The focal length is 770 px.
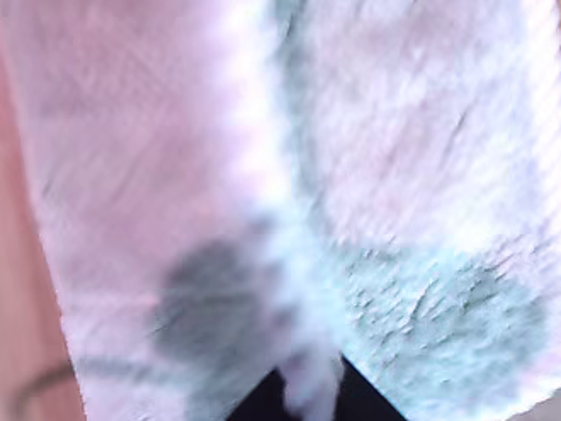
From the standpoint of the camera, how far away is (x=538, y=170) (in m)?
0.204

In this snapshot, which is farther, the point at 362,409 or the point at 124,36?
the point at 124,36

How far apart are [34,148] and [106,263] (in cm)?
3.3

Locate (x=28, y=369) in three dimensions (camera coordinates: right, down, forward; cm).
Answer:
(-6.4, 4.0, 19.7)

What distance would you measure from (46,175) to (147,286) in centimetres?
3.7

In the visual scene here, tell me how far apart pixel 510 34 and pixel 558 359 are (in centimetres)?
9.0

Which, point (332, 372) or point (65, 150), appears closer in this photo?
point (332, 372)

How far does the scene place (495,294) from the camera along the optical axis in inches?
7.42

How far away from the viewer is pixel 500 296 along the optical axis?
0.190 m

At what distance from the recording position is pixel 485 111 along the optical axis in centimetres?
19.8

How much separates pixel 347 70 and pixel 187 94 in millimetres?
40

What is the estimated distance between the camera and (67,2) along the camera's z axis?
0.592 ft

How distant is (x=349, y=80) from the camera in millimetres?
192

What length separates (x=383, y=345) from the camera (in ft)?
0.655

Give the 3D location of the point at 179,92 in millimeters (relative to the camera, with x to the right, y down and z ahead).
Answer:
(-24, -28, 183)

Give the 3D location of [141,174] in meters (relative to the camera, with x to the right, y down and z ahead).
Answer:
(-0.034, -0.009, 0.187)

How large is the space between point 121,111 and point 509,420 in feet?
0.443

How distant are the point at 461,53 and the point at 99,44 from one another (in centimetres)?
8.9

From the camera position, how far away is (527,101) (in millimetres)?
201

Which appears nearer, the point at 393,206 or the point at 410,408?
the point at 393,206

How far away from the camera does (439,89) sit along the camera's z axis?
195 millimetres

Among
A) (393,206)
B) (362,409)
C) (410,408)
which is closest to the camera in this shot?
(362,409)

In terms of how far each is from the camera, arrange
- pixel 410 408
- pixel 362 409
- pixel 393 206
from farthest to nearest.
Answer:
pixel 410 408 → pixel 393 206 → pixel 362 409
